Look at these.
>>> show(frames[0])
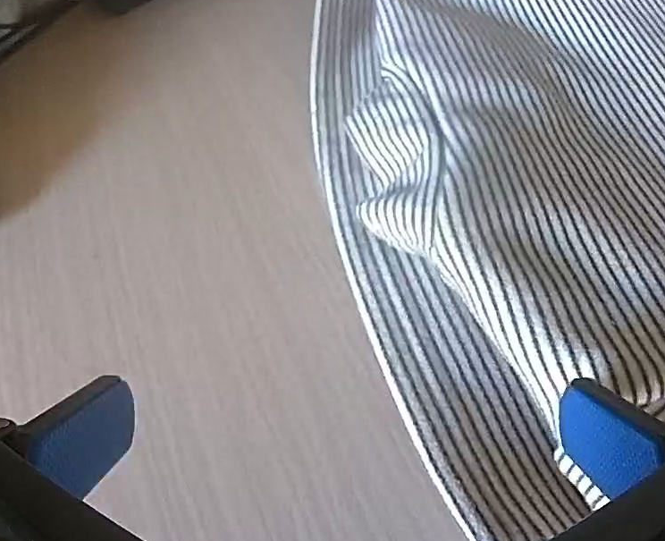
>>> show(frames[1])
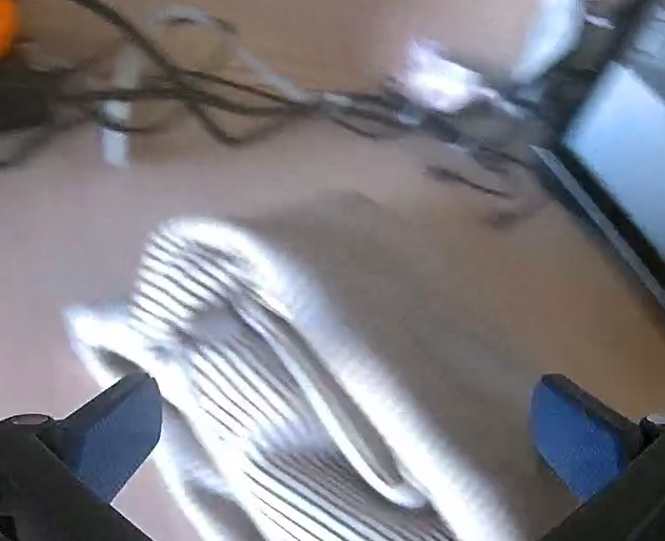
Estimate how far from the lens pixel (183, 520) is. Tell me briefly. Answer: Somewhere near 22 cm.
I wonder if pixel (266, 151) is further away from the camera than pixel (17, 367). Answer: yes
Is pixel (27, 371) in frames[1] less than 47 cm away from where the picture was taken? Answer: yes
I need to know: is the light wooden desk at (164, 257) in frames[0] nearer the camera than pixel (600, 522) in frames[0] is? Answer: no
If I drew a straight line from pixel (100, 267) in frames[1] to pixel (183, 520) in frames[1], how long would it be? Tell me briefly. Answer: Approximately 12 cm.
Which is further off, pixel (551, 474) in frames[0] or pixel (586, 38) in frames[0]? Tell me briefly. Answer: My answer is pixel (586, 38) in frames[0].
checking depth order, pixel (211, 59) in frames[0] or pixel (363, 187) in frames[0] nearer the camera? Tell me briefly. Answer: That would be pixel (363, 187) in frames[0].
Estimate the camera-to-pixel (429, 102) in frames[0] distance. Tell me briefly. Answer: 25 cm.
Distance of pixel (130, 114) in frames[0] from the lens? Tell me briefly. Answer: Roughly 32 cm from the viewpoint.
